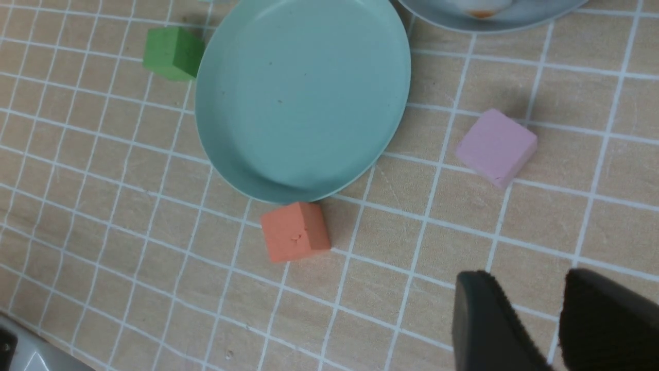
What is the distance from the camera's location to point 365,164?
1.120 feet

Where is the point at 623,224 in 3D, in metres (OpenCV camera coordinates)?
(0.172, 0.019, 0.284)

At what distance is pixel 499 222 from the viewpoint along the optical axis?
0.31 metres

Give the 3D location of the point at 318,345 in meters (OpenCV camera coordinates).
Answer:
(-0.015, 0.113, 0.350)

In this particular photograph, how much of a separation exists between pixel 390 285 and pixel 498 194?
0.10m

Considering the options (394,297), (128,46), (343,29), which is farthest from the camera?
(128,46)

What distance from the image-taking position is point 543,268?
11.73 inches

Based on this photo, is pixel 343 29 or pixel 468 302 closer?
pixel 468 302

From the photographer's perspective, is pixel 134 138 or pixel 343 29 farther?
pixel 134 138

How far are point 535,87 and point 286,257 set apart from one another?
0.21 metres

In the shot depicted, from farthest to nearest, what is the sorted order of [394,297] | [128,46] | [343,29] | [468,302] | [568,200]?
[128,46], [343,29], [394,297], [568,200], [468,302]

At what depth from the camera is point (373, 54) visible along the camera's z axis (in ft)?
1.18

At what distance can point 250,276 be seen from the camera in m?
0.38

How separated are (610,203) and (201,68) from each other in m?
0.32

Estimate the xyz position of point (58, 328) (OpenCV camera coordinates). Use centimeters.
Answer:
(-27.1, 13.0, 45.3)

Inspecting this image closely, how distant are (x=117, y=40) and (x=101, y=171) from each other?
13.3 centimetres

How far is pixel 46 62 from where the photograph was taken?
51.3cm

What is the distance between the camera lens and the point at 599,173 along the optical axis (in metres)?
0.29

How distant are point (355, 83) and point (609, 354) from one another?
0.30 meters

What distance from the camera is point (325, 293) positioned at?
353 millimetres

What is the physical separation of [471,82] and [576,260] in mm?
138

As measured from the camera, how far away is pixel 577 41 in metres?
0.31

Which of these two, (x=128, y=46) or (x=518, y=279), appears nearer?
(x=518, y=279)
